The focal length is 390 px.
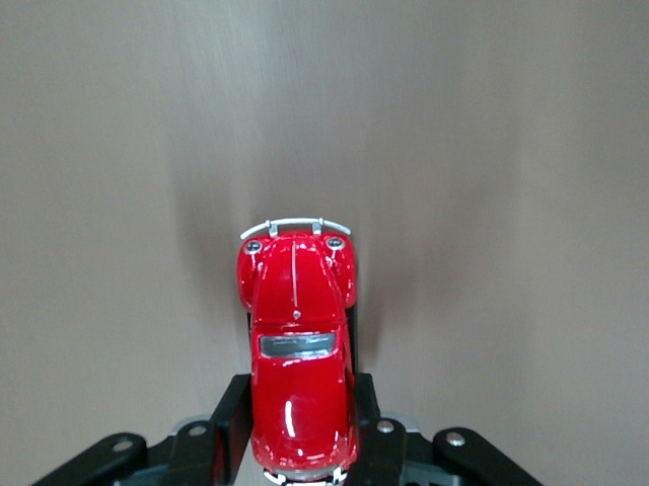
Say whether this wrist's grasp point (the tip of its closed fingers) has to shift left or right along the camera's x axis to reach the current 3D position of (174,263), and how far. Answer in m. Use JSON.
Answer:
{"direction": "left", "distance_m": 0.053}

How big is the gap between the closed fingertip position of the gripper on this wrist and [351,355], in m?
0.03

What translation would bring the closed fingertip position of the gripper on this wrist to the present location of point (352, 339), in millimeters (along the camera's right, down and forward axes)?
(21, -23, 5)

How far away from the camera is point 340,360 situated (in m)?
0.14

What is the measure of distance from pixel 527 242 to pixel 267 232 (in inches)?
4.26

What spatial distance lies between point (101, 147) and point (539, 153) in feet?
0.57

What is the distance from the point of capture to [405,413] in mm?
173

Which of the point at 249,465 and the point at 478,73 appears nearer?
the point at 478,73

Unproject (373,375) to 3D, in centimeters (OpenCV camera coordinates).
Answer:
(2.0, 5.6, 17.0)

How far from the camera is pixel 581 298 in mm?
167

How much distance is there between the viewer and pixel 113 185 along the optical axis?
0.16 meters

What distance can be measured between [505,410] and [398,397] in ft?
0.16

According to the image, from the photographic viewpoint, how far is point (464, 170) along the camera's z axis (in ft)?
0.52

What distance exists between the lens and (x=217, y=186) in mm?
157

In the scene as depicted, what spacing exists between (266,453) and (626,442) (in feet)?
0.53

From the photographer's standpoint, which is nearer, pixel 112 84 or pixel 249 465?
pixel 112 84

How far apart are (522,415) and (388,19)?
0.18m

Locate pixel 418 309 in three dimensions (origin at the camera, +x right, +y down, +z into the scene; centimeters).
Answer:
(3.8, 2.6, 16.6)

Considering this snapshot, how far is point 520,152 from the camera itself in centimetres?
15.8

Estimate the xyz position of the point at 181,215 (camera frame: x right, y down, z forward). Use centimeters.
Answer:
(-5.9, -1.3, 15.9)

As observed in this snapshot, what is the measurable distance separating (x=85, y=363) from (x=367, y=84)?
166mm

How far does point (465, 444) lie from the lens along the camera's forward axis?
0.10 metres

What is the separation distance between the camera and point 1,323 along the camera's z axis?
0.17 metres

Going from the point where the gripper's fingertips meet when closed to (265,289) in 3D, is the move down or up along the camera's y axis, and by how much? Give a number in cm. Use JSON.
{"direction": "up", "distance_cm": 4.8}
